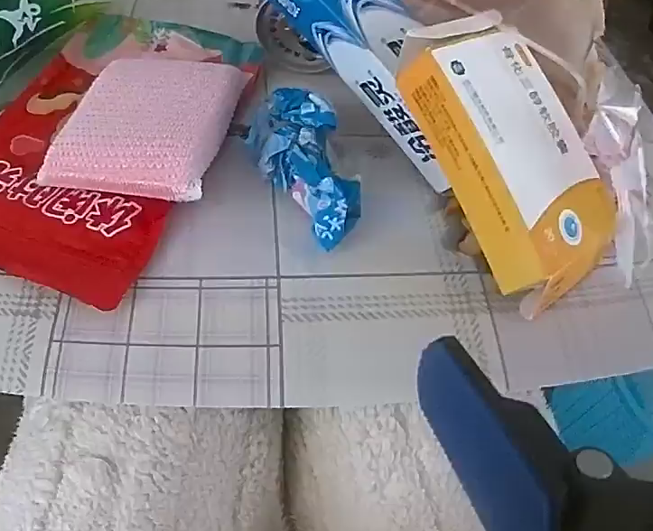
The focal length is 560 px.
The estimated depth of the crumpled blue printed wrapper at pixel 305,164 from the camera is 10.2 inches.
Looking through the camera, the orange-and-white cardboard box at pixel 513,164 is about 9.2 inches away.
Between the long blue carton at pixel 323,11 and the checked plastic cloth at pixel 206,336, the distance is 6.6 inches.
In the real scene, the flat red printed pouch at pixel 43,209 and the crumpled blue printed wrapper at pixel 305,164 are separated by 5.2 inches, point to point.
The camera is separated from the flat red printed pouch at pixel 43,209 by 9.9 inches.
From the lens, the checked plastic cloth at pixel 206,336 is about 9.1 inches away.
